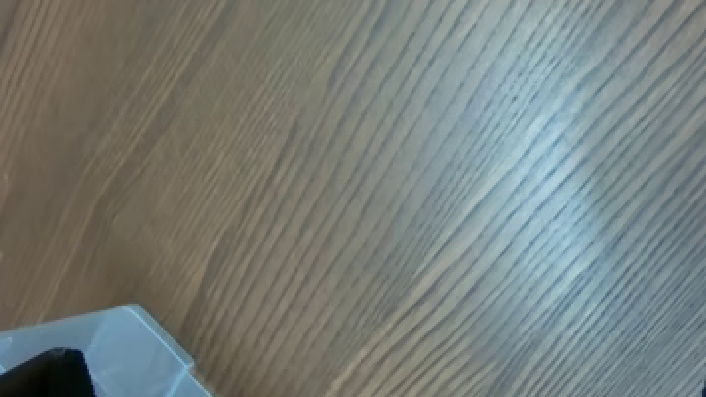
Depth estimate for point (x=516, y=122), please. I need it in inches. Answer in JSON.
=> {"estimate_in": 13.8}
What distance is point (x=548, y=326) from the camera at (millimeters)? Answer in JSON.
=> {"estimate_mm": 358}
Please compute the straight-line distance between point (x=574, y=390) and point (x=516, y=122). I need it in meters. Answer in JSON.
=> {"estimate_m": 0.151}
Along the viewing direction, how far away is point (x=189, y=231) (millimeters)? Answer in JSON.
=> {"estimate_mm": 458}
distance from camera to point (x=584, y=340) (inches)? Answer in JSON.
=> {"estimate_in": 13.8}
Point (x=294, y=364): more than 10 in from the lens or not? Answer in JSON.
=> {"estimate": true}
